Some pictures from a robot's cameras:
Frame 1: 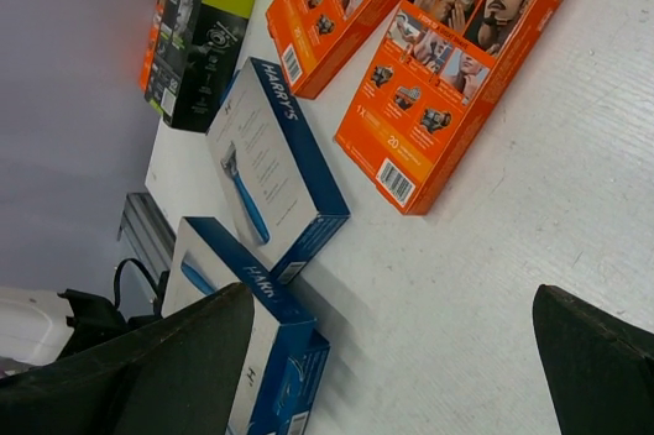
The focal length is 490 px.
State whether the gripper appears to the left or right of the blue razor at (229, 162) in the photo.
right
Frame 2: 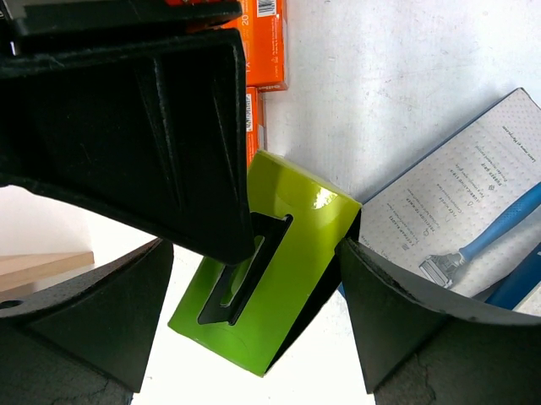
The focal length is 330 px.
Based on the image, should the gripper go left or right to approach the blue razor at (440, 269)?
right
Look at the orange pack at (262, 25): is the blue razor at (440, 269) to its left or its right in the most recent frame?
right
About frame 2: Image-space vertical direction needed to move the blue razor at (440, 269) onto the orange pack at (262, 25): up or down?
up
